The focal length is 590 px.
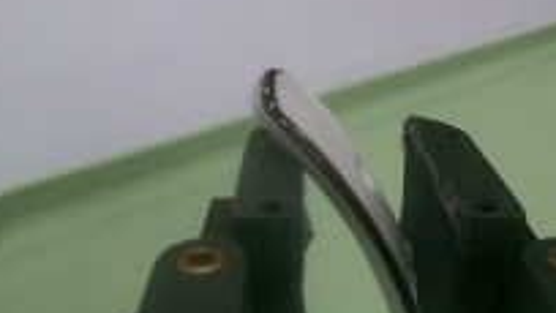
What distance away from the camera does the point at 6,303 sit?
0.517 feet

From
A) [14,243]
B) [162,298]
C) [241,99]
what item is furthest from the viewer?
[241,99]

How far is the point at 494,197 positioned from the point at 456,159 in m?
0.01

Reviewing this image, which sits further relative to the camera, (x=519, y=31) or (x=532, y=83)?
(x=519, y=31)

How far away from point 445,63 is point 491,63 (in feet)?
0.13

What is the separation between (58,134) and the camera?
20.7 cm

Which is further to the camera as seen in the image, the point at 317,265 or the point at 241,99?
the point at 241,99

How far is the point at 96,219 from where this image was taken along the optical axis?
18.3 cm

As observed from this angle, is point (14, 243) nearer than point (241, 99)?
Yes

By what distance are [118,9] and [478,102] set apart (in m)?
0.17

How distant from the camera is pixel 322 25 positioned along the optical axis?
30.3 centimetres

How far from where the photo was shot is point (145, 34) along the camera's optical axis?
0.862 ft

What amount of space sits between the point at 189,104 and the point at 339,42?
0.318 ft

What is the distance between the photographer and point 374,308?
18.2 cm

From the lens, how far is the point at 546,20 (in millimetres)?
375

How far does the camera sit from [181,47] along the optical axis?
0.26 meters

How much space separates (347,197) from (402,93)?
19.2cm

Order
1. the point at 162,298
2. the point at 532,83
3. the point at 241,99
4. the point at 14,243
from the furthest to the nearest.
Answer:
the point at 532,83 > the point at 241,99 > the point at 14,243 > the point at 162,298

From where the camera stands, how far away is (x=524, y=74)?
31.1 centimetres

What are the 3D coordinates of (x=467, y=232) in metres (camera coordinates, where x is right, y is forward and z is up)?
(0.024, 0.075, -0.010)

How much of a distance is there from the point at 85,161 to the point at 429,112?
0.15 m

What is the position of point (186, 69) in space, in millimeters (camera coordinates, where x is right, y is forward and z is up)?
(-38, 250, 37)

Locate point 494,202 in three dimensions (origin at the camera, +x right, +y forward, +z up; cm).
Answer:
(2.9, 7.7, -0.6)
